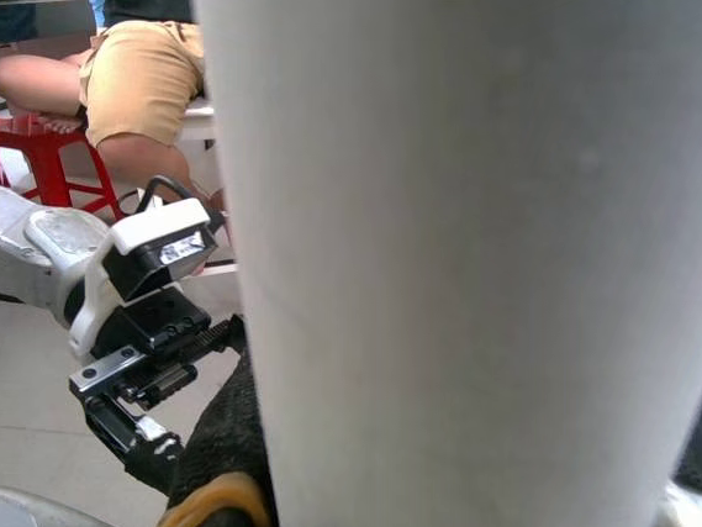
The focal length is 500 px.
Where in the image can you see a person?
(116, 80)

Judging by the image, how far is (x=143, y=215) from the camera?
0.218m

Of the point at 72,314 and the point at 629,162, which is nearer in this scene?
the point at 629,162

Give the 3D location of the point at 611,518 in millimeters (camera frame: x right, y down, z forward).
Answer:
(32, 31, 61)

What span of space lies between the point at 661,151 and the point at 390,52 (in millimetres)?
26

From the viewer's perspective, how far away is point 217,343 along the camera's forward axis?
272 mm

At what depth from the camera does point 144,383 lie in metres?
0.246

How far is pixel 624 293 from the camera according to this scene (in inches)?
1.92

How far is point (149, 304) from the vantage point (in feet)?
0.817

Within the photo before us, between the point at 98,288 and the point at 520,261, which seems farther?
the point at 98,288

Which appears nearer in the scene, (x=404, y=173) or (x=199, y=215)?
(x=404, y=173)

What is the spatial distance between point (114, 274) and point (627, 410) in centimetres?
21.4

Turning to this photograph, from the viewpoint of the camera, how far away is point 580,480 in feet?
0.185

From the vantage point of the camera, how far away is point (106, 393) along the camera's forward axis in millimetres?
232

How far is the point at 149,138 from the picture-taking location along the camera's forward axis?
41.67 inches

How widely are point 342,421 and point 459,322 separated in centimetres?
1.9

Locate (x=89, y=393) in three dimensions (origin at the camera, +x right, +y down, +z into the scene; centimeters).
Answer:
(-11.7, 5.8, 22.7)
